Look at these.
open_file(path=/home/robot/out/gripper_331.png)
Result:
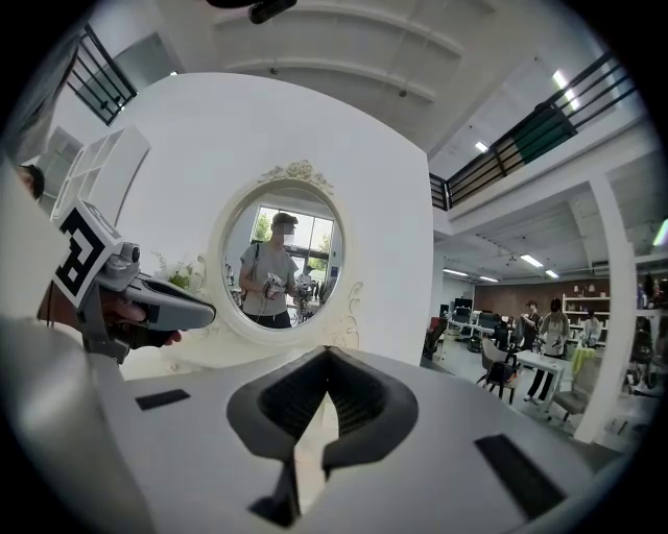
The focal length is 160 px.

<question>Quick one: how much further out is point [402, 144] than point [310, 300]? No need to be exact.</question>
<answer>roughly 166 mm</answer>
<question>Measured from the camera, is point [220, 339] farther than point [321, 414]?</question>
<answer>yes</answer>
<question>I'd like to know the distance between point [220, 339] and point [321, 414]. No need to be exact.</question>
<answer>roughly 419 mm</answer>
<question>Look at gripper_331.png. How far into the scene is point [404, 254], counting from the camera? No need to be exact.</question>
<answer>roughly 645 mm</answer>
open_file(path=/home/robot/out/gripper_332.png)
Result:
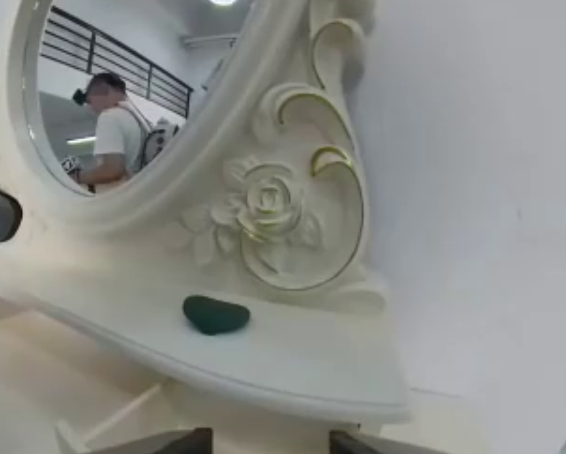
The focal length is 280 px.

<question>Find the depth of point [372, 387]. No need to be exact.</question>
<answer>roughly 145 mm</answer>
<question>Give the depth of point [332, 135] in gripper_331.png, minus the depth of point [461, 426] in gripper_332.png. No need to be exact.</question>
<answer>400 mm</answer>
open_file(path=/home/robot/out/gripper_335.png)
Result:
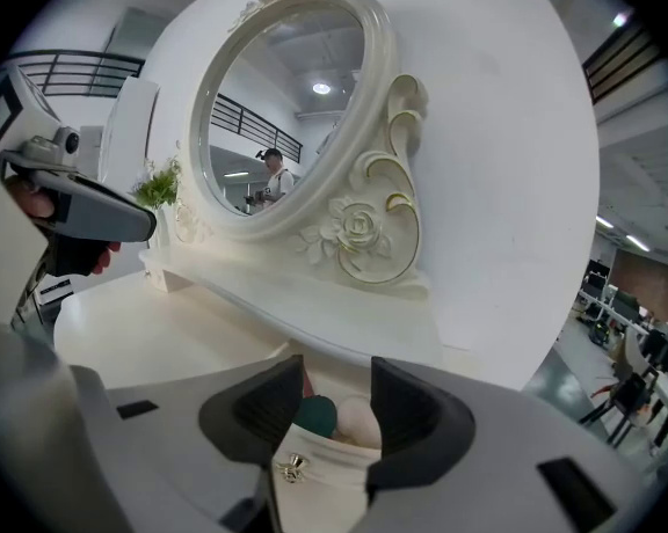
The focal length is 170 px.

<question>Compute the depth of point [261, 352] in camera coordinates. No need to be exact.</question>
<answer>roughly 238 mm</answer>
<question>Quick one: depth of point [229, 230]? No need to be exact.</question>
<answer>roughly 339 mm</answer>
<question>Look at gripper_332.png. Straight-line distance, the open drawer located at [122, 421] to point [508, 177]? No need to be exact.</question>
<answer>roughly 356 mm</answer>
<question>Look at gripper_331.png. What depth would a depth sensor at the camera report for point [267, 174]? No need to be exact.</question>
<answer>roughly 531 mm</answer>
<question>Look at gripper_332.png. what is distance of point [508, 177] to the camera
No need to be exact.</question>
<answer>roughly 225 mm</answer>
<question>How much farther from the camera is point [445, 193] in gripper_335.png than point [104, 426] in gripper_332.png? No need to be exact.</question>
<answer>84 mm</answer>
